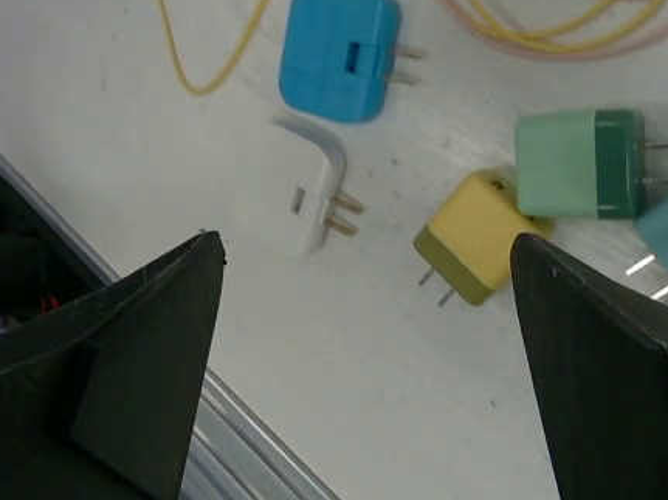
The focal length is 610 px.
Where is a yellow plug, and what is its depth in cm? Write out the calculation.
Position in the image: (464, 242)
Endpoints: (443, 279), (515, 196)
Size in the image = sqrt((515 - 443)^2 + (279 - 196)^2) = 110 px
Physical size: about 4.7 cm
Depth = focal length * physical size / size in the image = 610 * 4.7 / 110 = 26.1 cm
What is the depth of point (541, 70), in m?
0.255
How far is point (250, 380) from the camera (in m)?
0.367
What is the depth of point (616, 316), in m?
0.091
